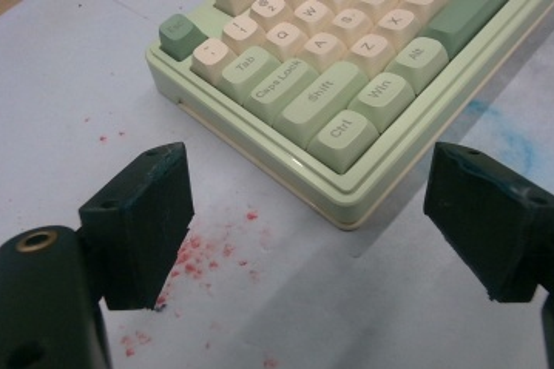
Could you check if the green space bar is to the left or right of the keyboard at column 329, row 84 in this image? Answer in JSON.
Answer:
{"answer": "right"}
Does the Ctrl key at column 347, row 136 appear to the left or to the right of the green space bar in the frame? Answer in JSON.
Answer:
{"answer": "left"}
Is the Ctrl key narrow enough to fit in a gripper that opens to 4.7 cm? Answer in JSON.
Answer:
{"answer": true}
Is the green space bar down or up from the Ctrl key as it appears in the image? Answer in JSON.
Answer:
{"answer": "up"}
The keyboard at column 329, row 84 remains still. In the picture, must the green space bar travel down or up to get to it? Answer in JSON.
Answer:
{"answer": "down"}
